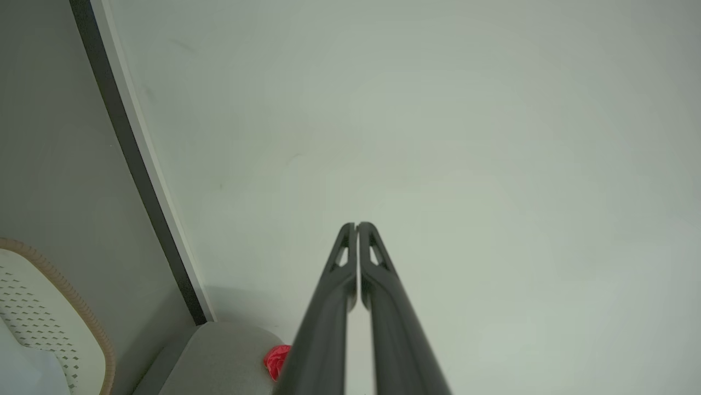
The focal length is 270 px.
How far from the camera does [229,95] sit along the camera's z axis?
0.51 m

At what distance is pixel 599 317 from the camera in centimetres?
79.6

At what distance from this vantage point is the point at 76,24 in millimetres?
442

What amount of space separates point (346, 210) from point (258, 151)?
23.6 cm

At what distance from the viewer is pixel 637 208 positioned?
606 mm

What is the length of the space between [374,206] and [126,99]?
1.811 ft

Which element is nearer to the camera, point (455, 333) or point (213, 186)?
point (213, 186)

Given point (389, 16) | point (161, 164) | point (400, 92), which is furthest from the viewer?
point (161, 164)

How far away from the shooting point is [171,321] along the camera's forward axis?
726 millimetres

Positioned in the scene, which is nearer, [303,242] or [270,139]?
[270,139]

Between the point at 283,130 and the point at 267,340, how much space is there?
1.686 feet

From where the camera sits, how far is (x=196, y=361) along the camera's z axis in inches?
23.25

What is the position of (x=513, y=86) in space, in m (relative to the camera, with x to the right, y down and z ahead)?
(0.307, -0.230, 0.490)

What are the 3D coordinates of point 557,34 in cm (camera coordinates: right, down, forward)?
(36.2, -30.6, 44.5)

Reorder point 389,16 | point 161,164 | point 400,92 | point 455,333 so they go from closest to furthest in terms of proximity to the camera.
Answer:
1. point 389,16
2. point 400,92
3. point 161,164
4. point 455,333

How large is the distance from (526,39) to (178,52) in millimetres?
624

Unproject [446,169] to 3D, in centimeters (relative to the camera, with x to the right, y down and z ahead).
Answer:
(20.6, -8.6, 57.6)

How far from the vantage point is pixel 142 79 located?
1.630 feet

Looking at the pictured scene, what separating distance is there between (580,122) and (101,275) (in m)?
1.01

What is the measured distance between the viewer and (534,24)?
0.44m

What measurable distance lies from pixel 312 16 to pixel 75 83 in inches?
17.45

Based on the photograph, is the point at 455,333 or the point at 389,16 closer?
the point at 389,16

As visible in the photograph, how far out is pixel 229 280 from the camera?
0.75 meters
